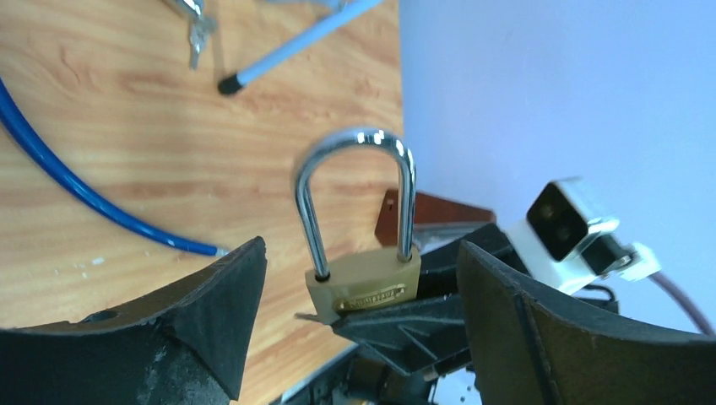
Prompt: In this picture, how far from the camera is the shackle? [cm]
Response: 11.4 cm

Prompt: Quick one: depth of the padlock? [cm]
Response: 17.3 cm

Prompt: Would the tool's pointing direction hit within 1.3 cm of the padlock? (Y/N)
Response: N

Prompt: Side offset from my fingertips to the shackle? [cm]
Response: Left by 0.3 cm

